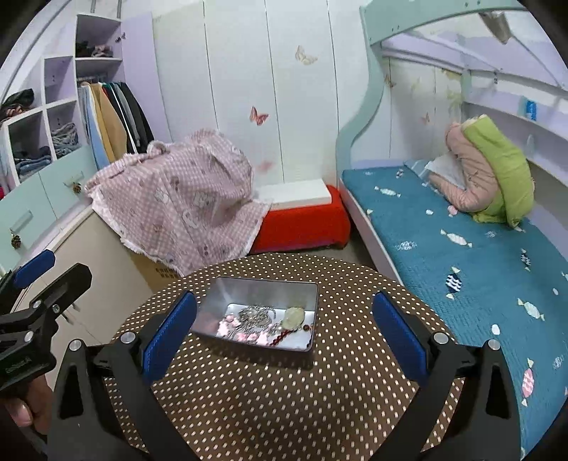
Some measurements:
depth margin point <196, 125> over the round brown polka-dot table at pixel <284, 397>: 106 cm.
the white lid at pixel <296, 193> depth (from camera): 135 cm.
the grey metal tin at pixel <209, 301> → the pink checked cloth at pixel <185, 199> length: 66 cm.
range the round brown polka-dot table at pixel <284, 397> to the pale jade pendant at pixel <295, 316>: 12 cm.
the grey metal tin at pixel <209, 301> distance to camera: 27 cm.
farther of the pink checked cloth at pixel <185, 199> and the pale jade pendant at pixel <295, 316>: The pink checked cloth.
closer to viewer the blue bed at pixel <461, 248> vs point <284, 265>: Point <284, 265>.
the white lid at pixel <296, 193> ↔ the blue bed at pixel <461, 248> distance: 99 cm.
